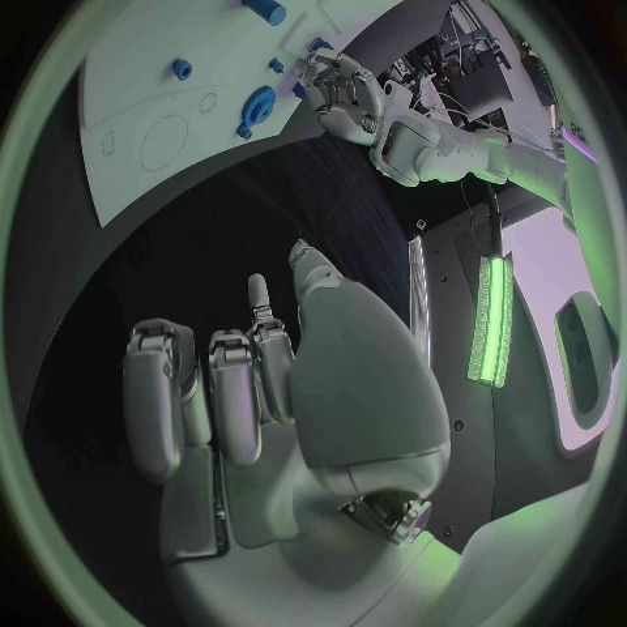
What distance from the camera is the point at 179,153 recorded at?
0.160 metres

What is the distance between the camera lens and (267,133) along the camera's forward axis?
315 millimetres

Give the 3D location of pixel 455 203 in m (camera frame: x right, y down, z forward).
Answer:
(2.395, -1.443, 2.076)

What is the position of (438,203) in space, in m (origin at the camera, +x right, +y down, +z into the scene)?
(2.147, -1.464, 2.241)

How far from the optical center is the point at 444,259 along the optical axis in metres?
1.992

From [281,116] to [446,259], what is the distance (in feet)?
8.530

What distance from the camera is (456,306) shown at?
1.535 m

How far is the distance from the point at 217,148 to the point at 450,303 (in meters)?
2.242

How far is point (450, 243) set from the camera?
6.705 ft

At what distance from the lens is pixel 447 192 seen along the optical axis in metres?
2.059

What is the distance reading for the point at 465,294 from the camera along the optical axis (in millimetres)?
1501

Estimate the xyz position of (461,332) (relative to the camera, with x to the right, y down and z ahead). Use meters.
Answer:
(1.518, 0.153, 1.357)

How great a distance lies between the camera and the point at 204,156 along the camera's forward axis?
8.33 inches

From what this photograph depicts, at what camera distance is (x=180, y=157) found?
168 mm
